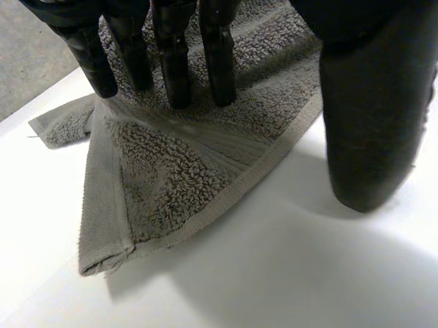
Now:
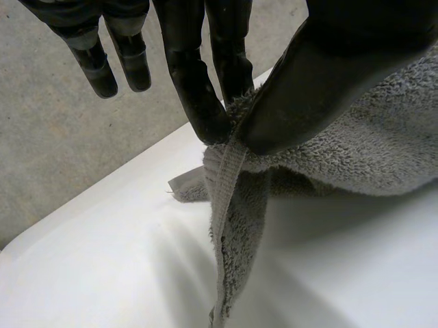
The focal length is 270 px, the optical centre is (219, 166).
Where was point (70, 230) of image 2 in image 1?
out of view
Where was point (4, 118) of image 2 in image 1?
out of view
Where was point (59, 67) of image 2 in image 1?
out of view
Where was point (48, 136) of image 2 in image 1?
out of view
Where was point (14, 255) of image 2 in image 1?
out of view
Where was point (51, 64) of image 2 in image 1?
out of view
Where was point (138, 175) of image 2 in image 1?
[20, 127]
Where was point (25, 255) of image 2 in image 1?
out of view
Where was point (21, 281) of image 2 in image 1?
out of view
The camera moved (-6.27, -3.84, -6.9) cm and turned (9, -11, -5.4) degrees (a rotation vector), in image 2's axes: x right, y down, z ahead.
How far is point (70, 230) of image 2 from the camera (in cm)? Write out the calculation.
Same point in image 1: out of view, so can't triangulate
Estimated depth ≈ 49.7 cm
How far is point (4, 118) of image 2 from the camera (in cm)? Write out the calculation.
Same point in image 1: out of view, so can't triangulate
Estimated depth ≈ 55.8 cm
